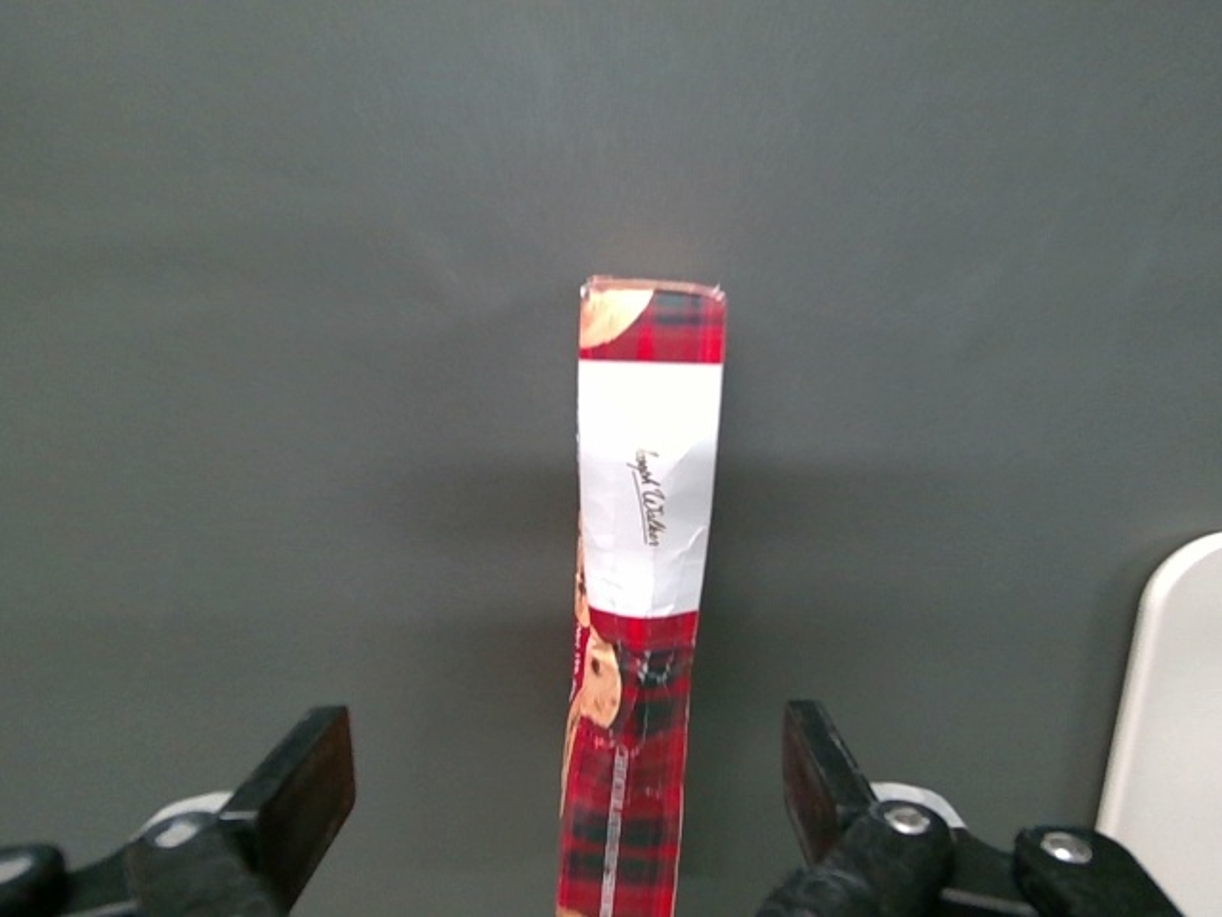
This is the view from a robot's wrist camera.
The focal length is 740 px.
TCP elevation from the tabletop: 15.4 cm
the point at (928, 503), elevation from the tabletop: 0.0 cm
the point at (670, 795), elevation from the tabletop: 7.8 cm
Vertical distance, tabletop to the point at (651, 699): 8.2 cm
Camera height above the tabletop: 29.9 cm
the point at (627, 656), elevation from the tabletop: 8.2 cm
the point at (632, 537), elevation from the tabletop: 8.2 cm
